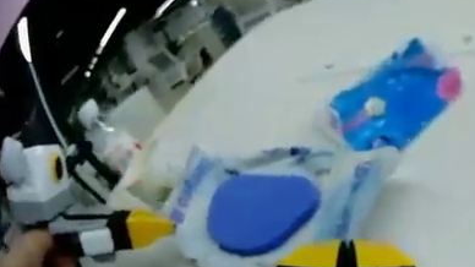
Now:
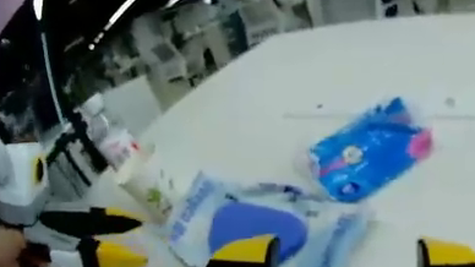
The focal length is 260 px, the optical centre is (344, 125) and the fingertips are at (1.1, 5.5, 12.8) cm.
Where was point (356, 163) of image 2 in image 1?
[381, 114]
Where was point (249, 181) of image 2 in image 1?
[251, 151]
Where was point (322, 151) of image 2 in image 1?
[342, 106]
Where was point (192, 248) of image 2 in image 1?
[192, 236]
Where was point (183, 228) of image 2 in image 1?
[181, 215]
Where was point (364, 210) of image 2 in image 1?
[384, 154]
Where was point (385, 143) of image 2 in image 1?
[408, 89]
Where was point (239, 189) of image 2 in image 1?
[239, 161]
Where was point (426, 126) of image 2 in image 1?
[451, 65]
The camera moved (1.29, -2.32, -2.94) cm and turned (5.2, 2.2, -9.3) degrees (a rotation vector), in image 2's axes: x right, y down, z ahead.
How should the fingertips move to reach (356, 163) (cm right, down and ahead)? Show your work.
Same point in image 1: (381, 114)
Lens distortion: small
Without the rotation = (381, 114) rotated by (-5.2, -2.2, 9.3) degrees = (370, 143)
Disparity in y = 143 - 163 = -20 px
Pixels from centre = 143 - 125 = 18 px
Depth = (focal length * move down - pixels from centre * move ahead) / disparity = (260 * (-2.32) - 18 * (-2.94)) / (-20) = (-603.2 - (-52.92)) / (-20) = -550.28 / (-20) = 27.5 cm
Right of the camera = (x - centre x) * depth / focal length = (356 - 344) * 27.5 / 260 = 1.3 cm
Down from the camera = (y - centre y) * depth / focal length = (163 - 125) * 27.5 / 260 = 4.0 cm
From the fingertips = (right, down, depth) - fingertips = (1.3, 4.0, 27.5) - (1.1, 5.5, 12.8) = (0.2, -1.5, 14.7) cm
Would the fingertips close on that exact spot? no
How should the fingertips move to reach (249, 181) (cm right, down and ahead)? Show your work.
Same point in image 1: (251, 151)
Lens distortion: too large to triangulate
Depth: about 27.7 cm
Right of the camera: about -10.8 cm
Down from the camera: about 6.4 cm
From the fingertips = (right, down, depth) - fingertips = (-10.8, 6.4, 27.7) - (1.1, 5.5, 12.8) = (-11.9, 0.9, 14.9) cm
Would the fingertips close on that exact spot? no
